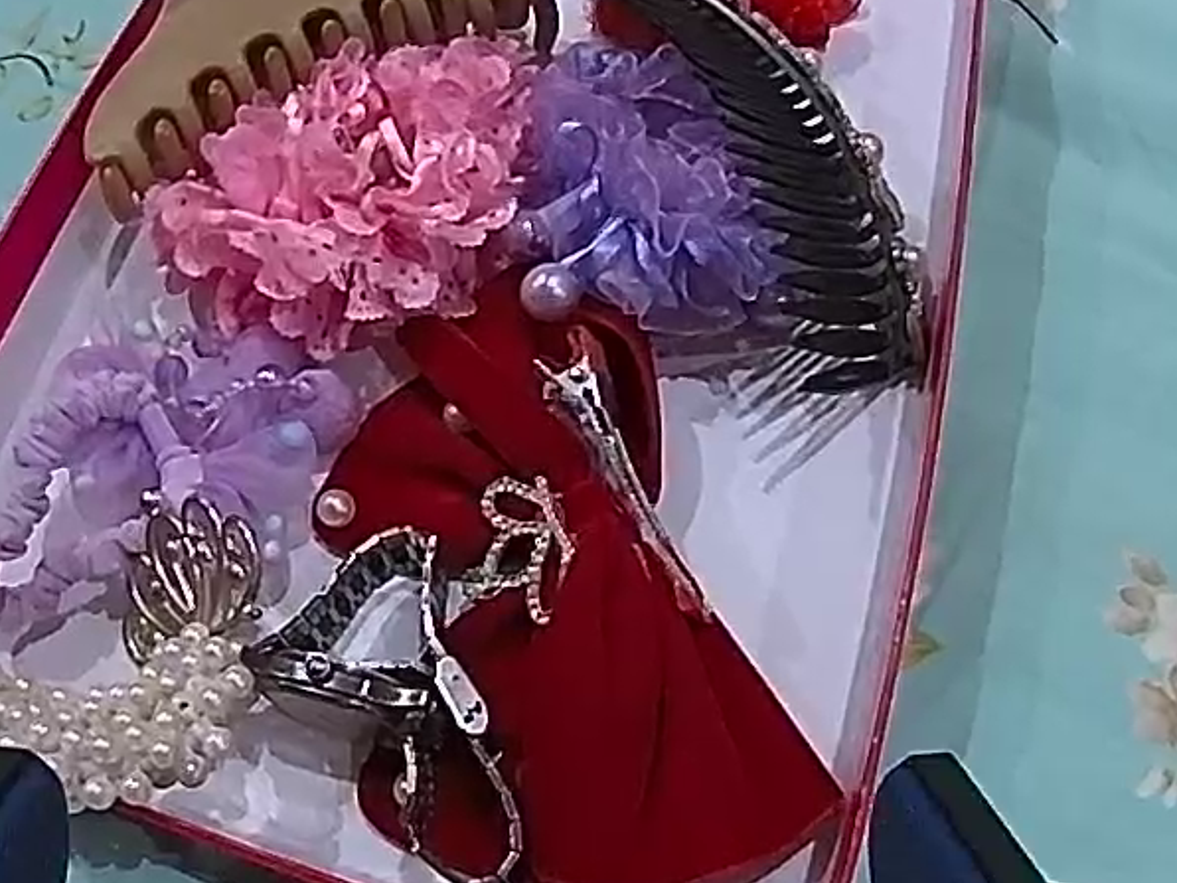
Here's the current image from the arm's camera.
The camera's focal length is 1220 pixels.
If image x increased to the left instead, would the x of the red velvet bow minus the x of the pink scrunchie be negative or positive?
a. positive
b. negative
b.
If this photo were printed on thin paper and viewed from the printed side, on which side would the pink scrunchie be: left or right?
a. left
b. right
a.
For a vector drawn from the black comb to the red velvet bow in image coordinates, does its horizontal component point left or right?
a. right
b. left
b.
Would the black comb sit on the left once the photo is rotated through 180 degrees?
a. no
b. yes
b.
